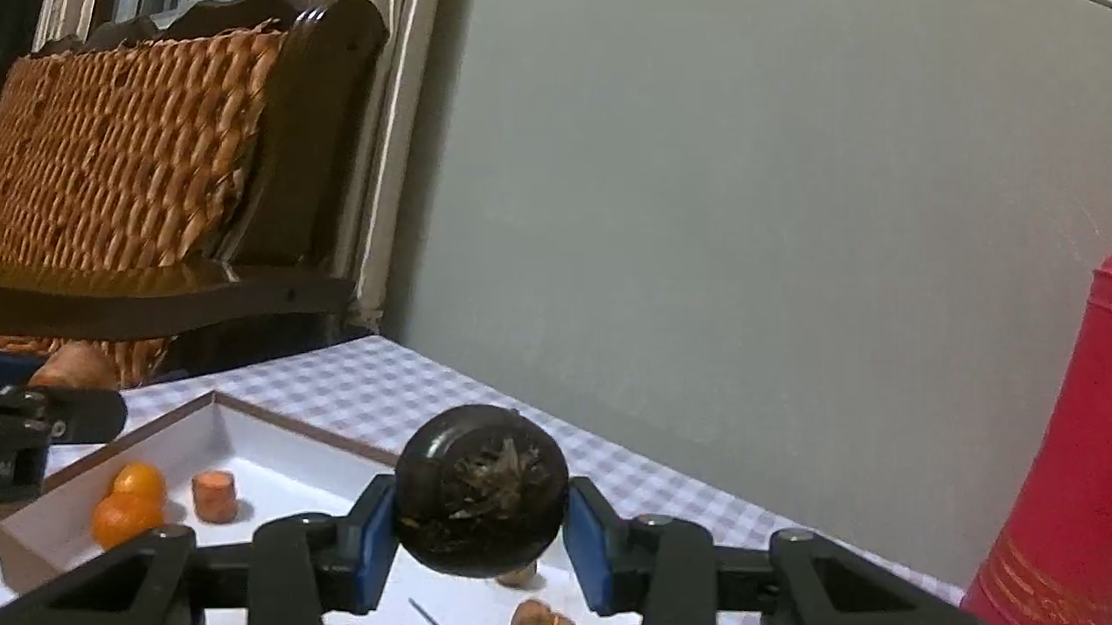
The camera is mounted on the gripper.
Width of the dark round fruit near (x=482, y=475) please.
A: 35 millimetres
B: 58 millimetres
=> A
